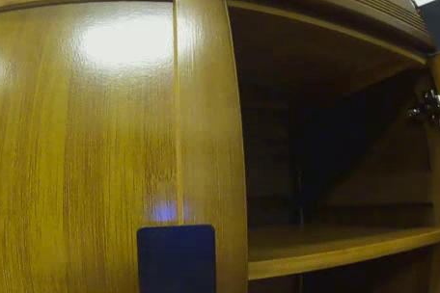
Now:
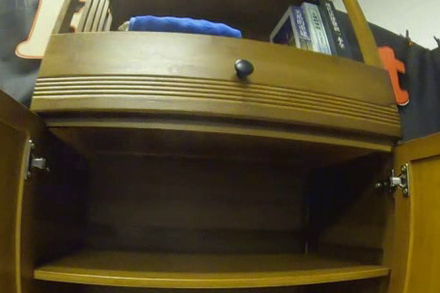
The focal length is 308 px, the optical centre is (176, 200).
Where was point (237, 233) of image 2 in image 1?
hidden
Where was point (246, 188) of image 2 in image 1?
hidden
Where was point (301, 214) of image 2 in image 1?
[292, 174]
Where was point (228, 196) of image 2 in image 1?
hidden
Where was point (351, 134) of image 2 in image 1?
[377, 31]
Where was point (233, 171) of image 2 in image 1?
hidden
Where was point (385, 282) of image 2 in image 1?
out of view
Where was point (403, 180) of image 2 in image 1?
out of view
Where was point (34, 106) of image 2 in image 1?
out of view
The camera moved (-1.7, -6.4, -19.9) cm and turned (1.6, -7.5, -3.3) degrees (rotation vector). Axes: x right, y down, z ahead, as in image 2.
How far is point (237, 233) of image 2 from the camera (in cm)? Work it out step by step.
In image 1: hidden, so can't triangulate
Depth ≈ 71.0 cm
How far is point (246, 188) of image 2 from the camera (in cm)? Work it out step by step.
In image 1: hidden, so can't triangulate
Depth ≈ 70.5 cm
